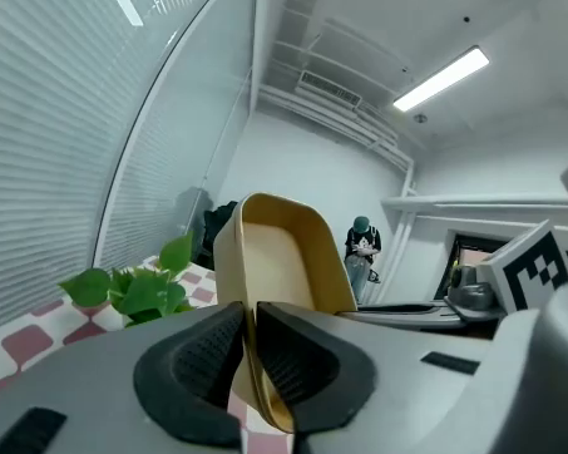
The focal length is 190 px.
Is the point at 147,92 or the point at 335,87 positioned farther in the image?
the point at 335,87

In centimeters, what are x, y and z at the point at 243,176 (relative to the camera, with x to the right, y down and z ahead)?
(-57.6, -74.6, 264.5)

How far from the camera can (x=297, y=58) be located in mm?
2069

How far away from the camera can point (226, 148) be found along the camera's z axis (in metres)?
1.85

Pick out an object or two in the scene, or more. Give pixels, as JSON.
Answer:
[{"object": "container", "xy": [277, 255]}]

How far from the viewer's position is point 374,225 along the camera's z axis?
3.23 metres

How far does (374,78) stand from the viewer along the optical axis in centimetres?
211.2

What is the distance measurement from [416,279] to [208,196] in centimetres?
314.9

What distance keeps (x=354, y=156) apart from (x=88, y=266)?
3455 mm

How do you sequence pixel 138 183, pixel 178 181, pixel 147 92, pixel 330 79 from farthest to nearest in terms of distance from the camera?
pixel 330 79, pixel 178 181, pixel 138 183, pixel 147 92

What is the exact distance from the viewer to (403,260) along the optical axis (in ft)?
9.75

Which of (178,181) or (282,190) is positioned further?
(282,190)

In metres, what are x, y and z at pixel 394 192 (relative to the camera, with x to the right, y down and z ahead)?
(2.027, -0.591, 3.276)

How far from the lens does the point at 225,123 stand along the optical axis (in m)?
1.39

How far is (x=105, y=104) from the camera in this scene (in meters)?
0.28

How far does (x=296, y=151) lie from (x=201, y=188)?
1.82 metres

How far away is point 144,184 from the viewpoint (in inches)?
23.64

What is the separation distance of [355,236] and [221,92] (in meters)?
2.29
